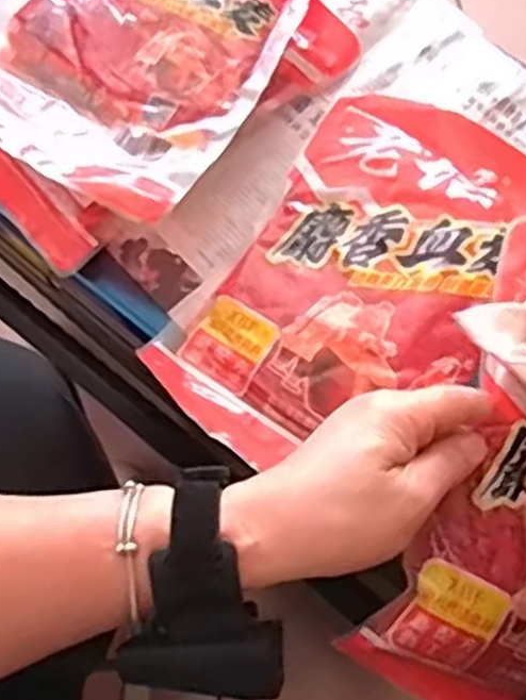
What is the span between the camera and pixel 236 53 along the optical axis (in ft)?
1.680

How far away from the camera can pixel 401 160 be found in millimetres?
511

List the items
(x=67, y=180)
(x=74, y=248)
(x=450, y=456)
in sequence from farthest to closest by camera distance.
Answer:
(x=74, y=248) > (x=67, y=180) > (x=450, y=456)

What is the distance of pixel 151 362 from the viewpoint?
18.80 inches

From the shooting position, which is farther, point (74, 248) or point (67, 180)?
point (74, 248)

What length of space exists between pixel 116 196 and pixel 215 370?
0.111 metres

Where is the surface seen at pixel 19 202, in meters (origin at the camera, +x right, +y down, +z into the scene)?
(-0.147, -0.089, 0.519)

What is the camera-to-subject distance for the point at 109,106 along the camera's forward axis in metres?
0.501

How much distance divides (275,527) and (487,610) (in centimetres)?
12.3

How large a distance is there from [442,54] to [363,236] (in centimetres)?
15.1

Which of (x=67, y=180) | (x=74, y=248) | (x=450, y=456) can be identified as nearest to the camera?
(x=450, y=456)

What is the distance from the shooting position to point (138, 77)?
50.2 centimetres

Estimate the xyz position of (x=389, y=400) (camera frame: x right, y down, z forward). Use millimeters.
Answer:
(56, 23, 378)

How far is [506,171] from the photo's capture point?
20.28 inches

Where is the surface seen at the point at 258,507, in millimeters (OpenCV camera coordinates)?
(-2, 65, 349)

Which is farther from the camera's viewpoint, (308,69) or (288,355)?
(308,69)

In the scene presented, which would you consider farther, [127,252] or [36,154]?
[127,252]

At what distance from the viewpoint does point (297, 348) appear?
1.568 ft

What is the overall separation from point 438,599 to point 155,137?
0.960ft

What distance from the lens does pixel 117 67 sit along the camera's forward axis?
0.506 meters

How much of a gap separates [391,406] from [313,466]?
45 millimetres

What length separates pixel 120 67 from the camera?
0.506 meters

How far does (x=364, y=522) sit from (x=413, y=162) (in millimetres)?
250
